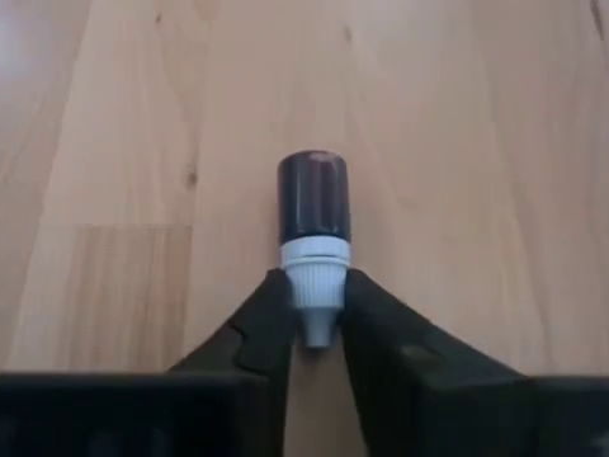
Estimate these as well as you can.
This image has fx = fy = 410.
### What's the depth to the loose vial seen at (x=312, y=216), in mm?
102 mm

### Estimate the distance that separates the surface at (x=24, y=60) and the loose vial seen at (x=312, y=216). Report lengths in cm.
12.3 cm

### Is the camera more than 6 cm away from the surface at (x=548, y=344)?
Yes

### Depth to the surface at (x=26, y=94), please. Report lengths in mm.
135 mm

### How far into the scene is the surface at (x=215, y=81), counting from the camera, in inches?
5.4 in

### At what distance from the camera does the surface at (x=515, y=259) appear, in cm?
11.6 cm

